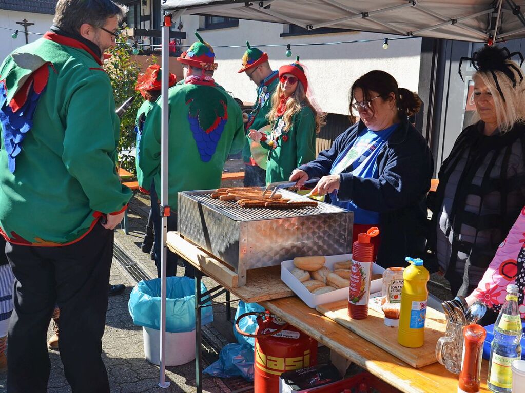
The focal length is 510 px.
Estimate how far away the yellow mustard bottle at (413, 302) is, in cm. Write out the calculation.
Opposite edges: (417, 258), (409, 348)
True size ≈ 29.1 cm
Size in the image = √((417 - 409)² + (348 - 258)²) = 90 px
Depth = focal length × true size / size in the image = 510 × 29.1 / 90 = 164.9 cm
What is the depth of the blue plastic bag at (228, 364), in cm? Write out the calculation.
Opposite edges: (203, 371), (253, 371)
True size ≈ 30.7 cm
Size in the image = 253 - 203 = 50 px
Depth = focal length × true size / size in the image = 510 × 30.7 / 50 = 313.1 cm
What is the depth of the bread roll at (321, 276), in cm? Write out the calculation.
Opposite edges: (311, 272), (326, 277)
True size ≈ 6.9 cm
Size in the image = √((326 - 311)² + (277 - 272)²) = 16 px
Depth = focal length × true size / size in the image = 510 × 6.9 / 16 = 219.9 cm
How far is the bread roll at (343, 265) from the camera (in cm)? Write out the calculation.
Opposite edges: (333, 265), (351, 265)
True size ≈ 8.4 cm
Size in the image = 351 - 333 = 18 px
Depth = focal length × true size / size in the image = 510 × 8.4 / 18 = 238.0 cm
